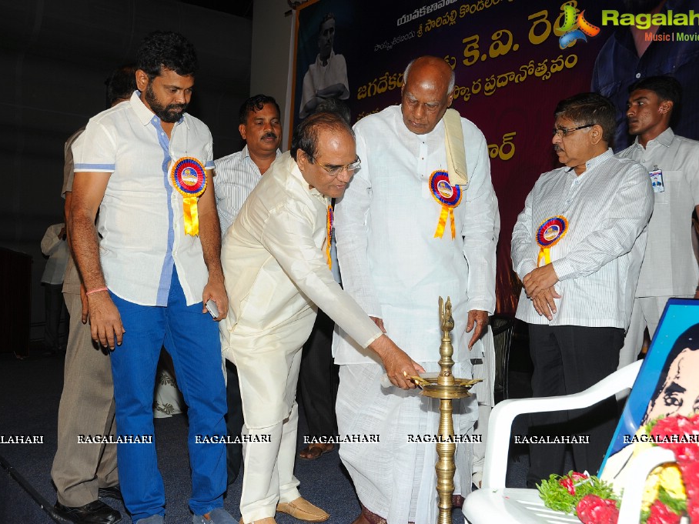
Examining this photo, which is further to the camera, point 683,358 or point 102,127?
point 102,127

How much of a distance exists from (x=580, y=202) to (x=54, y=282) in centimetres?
602

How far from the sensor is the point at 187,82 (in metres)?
2.31

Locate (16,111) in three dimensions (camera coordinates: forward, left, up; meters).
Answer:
(7.19, 3.61, 1.63)

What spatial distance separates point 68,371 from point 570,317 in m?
1.91

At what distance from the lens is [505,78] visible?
14.9ft

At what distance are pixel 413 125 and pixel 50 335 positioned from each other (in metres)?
6.03

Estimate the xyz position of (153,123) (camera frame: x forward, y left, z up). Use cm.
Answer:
(234, 69, 49)

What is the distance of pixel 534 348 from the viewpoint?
2698 mm

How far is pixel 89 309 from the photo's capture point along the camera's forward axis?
218 cm

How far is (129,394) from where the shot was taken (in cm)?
225

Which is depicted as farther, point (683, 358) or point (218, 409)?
point (218, 409)

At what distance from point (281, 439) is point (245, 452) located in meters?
0.23

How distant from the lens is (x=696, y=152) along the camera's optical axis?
3.10m

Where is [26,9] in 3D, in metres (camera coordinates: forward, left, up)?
(6.78, 3.29, 2.58)

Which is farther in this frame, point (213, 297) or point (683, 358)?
point (213, 297)

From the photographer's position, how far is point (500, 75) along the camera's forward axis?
15.0ft

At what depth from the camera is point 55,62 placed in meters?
7.33

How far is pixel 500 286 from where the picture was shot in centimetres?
455

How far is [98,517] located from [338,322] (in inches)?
46.5

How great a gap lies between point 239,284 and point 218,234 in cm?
25
